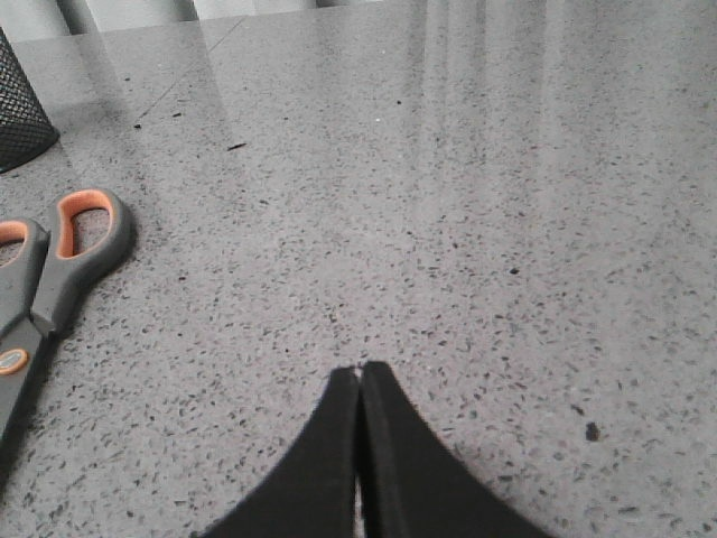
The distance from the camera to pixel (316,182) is 28cm.
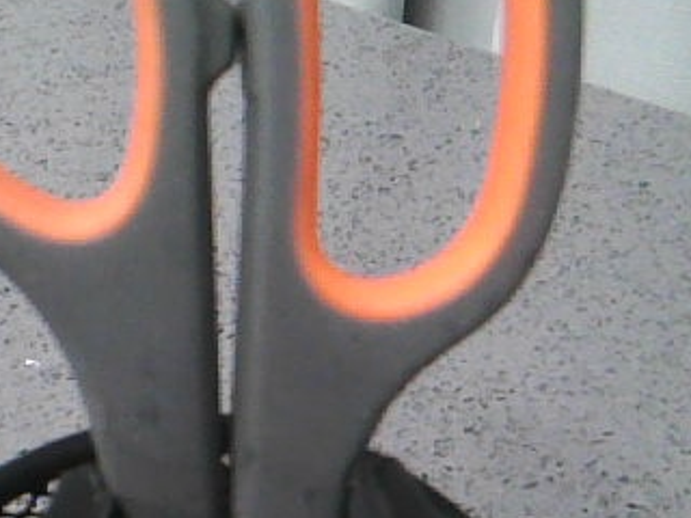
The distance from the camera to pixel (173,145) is 9cm.
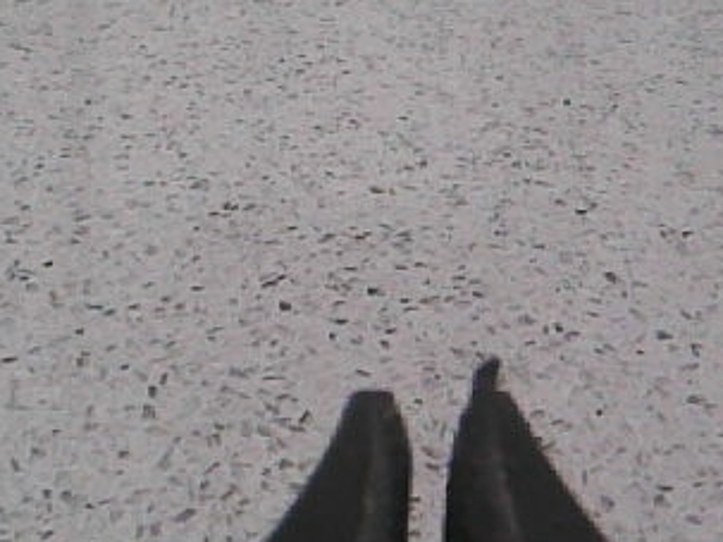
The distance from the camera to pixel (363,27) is 32cm.
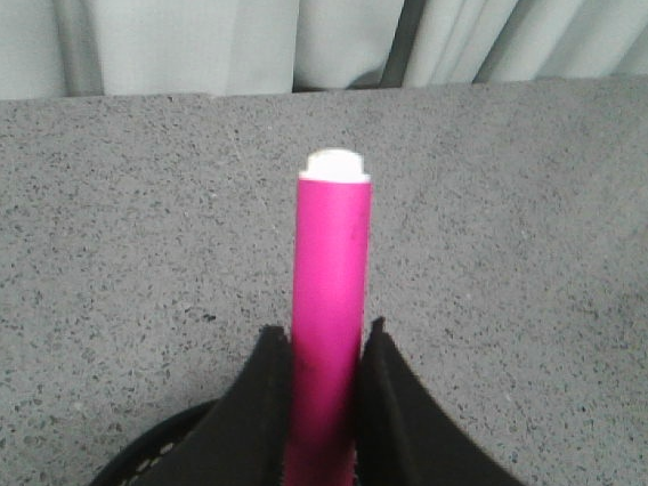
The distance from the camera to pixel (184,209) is 30cm.
